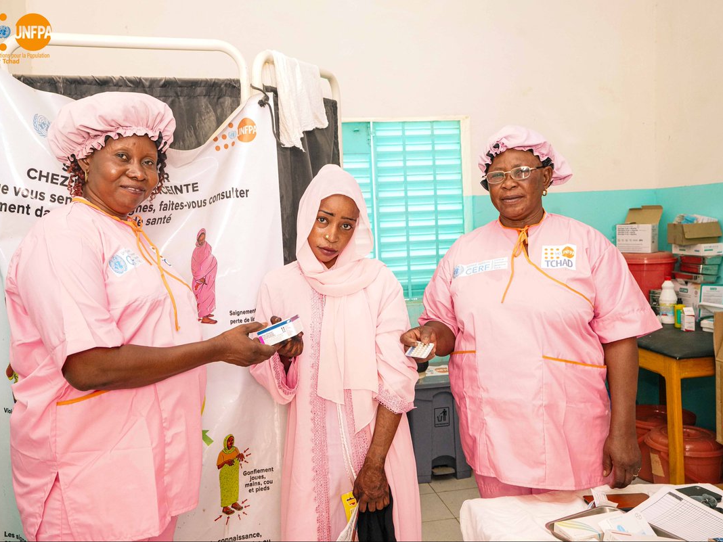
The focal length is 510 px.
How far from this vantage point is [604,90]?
3.63 m

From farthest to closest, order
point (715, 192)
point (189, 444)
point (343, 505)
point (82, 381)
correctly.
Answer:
point (715, 192)
point (343, 505)
point (189, 444)
point (82, 381)

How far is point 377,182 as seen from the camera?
3.47 metres

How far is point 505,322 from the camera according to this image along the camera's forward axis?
1.71 metres

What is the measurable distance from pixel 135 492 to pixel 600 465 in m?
1.41

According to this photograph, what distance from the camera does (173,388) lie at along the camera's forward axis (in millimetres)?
1374

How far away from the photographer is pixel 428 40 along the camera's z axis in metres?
3.42

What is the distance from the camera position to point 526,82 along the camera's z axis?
11.6 feet

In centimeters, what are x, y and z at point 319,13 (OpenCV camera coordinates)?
(-27, -164, 327)

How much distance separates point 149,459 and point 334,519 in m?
0.69

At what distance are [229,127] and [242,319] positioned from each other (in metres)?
0.73

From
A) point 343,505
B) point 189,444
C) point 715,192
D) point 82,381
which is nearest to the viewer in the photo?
point 82,381

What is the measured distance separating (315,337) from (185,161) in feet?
2.67

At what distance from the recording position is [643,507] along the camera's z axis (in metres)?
1.29

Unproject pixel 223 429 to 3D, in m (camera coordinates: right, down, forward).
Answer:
(-0.52, 0.60, 1.92)

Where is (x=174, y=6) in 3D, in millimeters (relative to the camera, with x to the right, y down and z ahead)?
(-1138, -1614, 3103)

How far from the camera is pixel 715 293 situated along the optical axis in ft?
10.0

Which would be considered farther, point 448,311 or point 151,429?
point 448,311

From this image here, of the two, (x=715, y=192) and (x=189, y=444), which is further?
(x=715, y=192)

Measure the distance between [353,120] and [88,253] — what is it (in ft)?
7.91

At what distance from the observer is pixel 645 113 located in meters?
3.66

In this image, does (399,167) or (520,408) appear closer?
(520,408)

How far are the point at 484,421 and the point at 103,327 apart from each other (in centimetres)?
121
